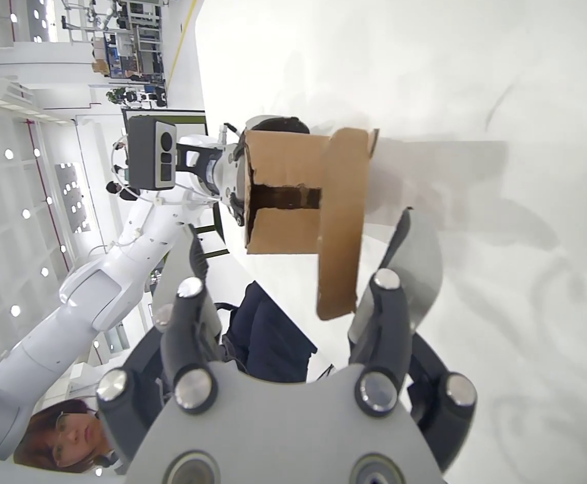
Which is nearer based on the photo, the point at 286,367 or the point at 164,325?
the point at 164,325

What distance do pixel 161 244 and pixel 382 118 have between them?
15.31 inches

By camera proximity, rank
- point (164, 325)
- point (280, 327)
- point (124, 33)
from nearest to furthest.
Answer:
point (164, 325)
point (280, 327)
point (124, 33)

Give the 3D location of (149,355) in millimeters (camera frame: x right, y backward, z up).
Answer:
(-47, -80, -37)

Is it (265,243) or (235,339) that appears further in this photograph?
(235,339)

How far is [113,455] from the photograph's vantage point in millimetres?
674

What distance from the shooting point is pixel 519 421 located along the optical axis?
0.15 meters

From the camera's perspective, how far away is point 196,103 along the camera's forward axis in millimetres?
2932

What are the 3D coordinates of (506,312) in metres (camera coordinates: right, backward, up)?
(0.127, -0.141, -0.043)

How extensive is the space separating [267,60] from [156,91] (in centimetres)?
561.9

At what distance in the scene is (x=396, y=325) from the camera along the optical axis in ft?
0.25

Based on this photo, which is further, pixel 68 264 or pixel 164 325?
pixel 68 264

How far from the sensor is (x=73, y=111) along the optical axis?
4.74 meters

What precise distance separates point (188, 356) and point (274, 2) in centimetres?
36.3

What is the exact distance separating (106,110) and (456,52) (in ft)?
22.66

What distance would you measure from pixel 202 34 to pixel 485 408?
2.462 ft

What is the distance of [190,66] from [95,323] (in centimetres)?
351.5

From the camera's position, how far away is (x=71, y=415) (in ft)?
2.07

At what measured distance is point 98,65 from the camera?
3.99 meters

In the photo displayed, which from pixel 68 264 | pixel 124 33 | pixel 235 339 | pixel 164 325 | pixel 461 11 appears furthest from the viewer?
pixel 68 264

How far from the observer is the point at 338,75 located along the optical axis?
0.672 feet

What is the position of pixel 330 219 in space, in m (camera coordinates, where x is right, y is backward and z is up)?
(0.018, -0.123, 0.012)

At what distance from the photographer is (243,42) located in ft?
1.11
